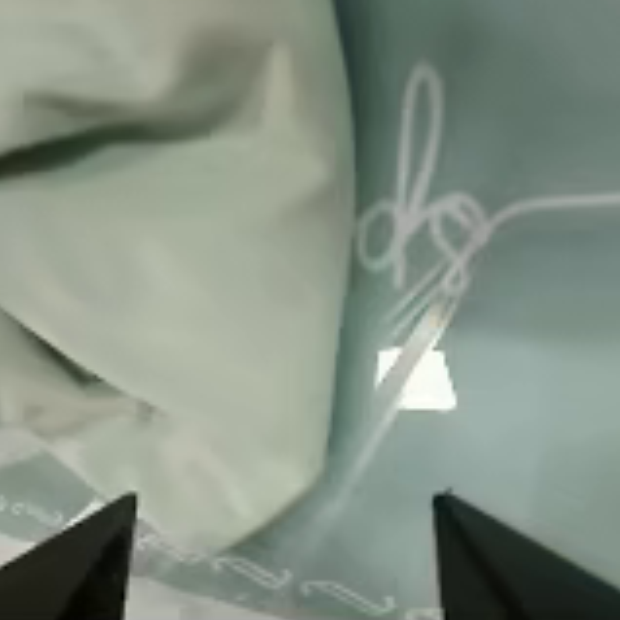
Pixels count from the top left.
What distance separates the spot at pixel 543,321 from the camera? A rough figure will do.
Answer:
around 18 cm
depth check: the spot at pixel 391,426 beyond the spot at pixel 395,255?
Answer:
yes
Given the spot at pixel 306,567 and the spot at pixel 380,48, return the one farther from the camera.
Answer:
the spot at pixel 306,567
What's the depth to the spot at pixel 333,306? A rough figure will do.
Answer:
around 21 cm
